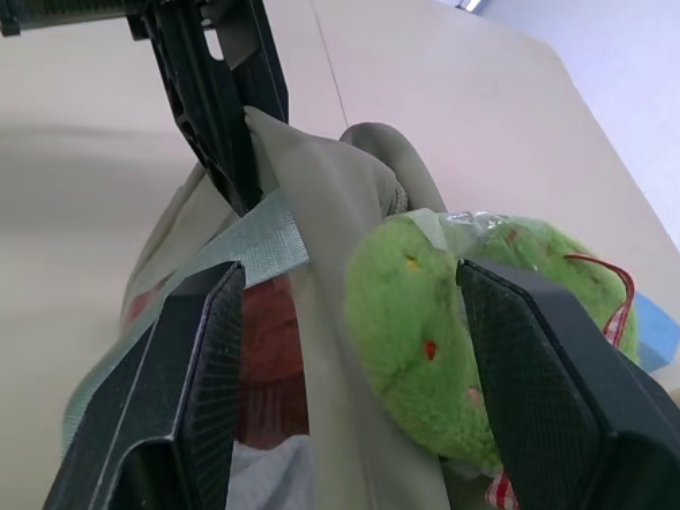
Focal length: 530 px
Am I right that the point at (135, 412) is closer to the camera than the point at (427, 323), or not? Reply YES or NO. YES
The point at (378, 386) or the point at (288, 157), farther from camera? the point at (288, 157)
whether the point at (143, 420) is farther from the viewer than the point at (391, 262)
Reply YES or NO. NO
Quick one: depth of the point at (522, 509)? 78 mm
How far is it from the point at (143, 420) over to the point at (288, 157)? 90 mm
